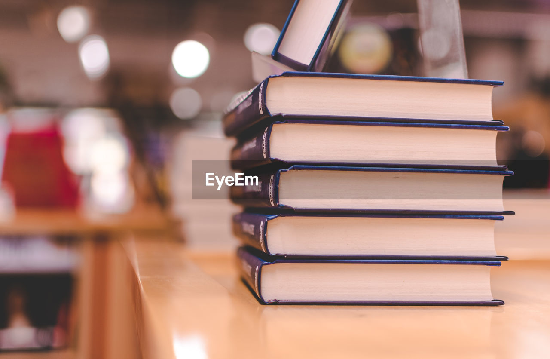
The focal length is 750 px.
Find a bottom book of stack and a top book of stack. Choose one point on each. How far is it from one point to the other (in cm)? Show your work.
Bottom book of stack: pixel (367, 258), depth ≈ 49.5 cm
Top book of stack: pixel (362, 100), depth ≈ 50.2 cm
Offset in the image plane ≈ 10.5 cm
Depth offset = 50.2 − 49.5 = 0.7 cm
Straight-line distance = √(offset in the image plane² + depth offset²) = √(10.5² + 0.7²) = 10.5 cm
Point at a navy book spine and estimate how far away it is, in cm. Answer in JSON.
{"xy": [246, 111], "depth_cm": 53.7}
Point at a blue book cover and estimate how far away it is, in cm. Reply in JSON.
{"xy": [262, 116], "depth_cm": 49.8}
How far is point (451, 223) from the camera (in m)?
0.504
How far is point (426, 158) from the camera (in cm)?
50.6
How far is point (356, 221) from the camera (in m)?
0.497
